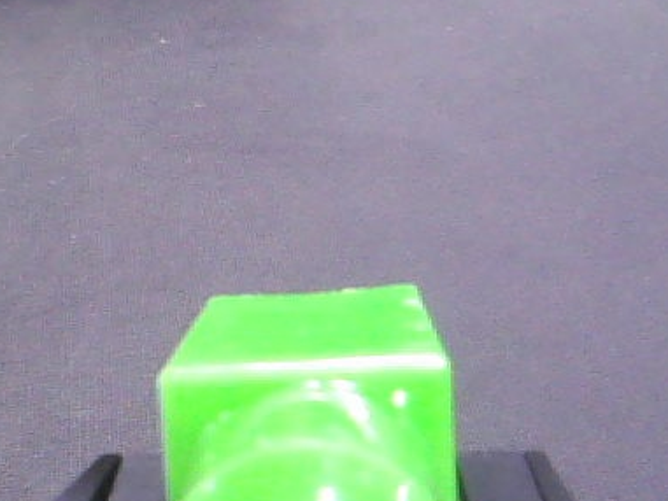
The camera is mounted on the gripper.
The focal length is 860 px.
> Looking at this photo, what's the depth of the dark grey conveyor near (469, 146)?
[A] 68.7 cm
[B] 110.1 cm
A
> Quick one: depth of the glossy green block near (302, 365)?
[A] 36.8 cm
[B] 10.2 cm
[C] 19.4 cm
B
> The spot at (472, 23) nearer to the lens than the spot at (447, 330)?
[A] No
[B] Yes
A
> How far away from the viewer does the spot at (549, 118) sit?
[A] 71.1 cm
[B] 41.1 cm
A
